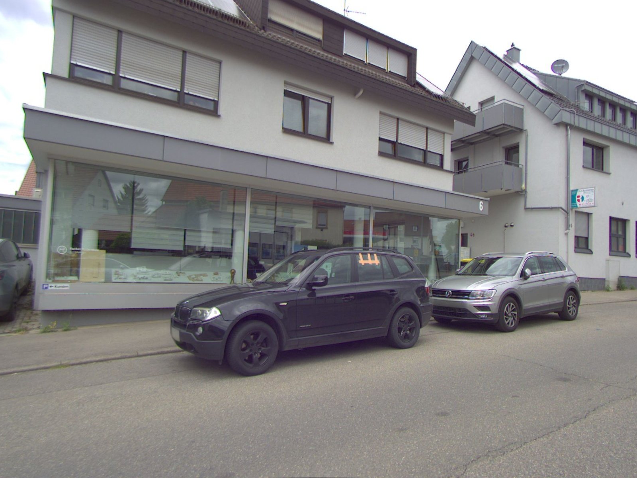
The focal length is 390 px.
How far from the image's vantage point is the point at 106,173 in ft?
28.5

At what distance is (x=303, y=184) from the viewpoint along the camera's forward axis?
993 centimetres

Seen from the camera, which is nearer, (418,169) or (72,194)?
(72,194)

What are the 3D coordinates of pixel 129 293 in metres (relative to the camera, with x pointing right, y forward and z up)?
(-4.05, 8.42, -1.13)

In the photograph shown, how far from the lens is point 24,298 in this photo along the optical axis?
969 centimetres

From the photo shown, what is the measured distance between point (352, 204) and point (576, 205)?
11.7 meters

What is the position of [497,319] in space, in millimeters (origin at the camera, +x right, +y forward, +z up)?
(3653, 7990, -1585)

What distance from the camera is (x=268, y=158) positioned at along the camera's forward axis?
9.23 metres

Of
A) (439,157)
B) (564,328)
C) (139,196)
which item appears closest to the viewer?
(564,328)

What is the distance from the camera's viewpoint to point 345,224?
2043cm

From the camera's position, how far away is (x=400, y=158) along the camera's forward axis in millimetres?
13418

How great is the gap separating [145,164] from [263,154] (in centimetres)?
258

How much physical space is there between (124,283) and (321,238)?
12632 mm

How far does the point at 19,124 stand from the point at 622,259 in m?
24.0

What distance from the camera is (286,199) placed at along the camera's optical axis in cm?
1114

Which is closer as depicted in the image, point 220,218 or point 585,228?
point 220,218

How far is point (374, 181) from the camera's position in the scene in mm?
10938

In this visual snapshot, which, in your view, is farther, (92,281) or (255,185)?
(255,185)

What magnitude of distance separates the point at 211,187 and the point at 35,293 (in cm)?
468

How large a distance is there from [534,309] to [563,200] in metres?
10.9

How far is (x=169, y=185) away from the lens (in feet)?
30.7

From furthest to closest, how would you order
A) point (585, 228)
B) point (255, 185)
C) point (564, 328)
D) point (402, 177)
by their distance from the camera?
point (585, 228)
point (402, 177)
point (255, 185)
point (564, 328)

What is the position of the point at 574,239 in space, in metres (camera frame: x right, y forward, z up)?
(11.76, 17.98, -0.03)
